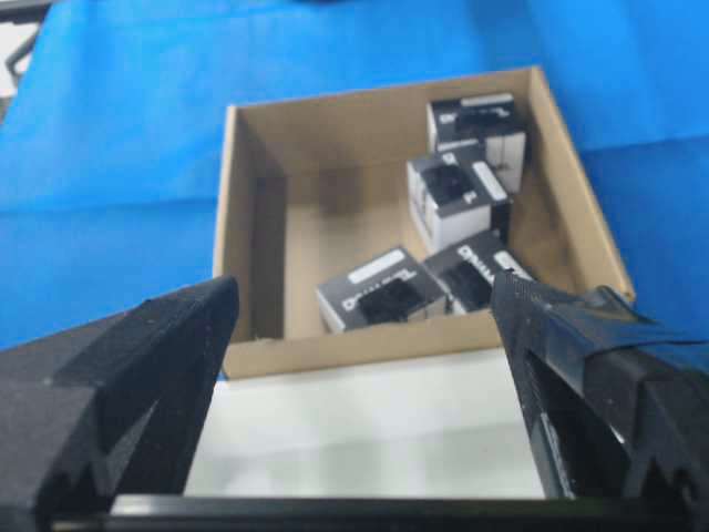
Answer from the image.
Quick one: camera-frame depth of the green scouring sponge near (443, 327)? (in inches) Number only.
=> Green scouring sponge not found
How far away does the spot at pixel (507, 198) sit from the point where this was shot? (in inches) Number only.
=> 17.3
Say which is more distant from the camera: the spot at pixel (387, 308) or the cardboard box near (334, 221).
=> cardboard box near (334, 221)
